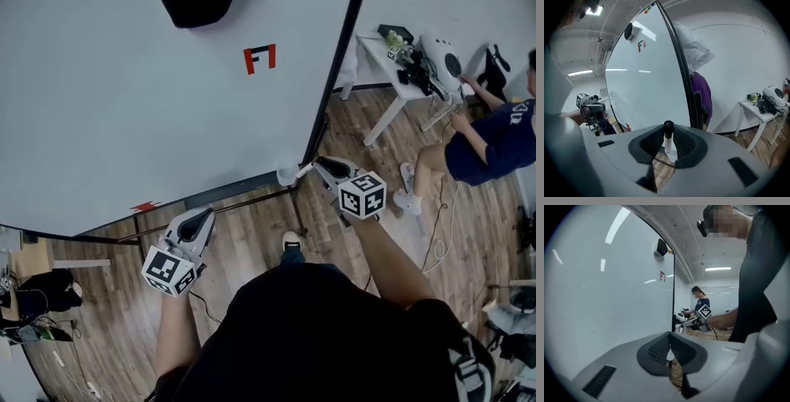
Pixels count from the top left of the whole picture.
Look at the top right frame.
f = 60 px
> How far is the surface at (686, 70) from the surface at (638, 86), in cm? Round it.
roughly 22 cm
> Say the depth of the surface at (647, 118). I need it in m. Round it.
roughly 0.29 m
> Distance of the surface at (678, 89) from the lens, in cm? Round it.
roughly 17 cm
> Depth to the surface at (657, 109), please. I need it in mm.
roughly 235 mm
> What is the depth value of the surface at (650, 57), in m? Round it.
roughly 0.19 m
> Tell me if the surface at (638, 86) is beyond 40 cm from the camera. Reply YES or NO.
NO
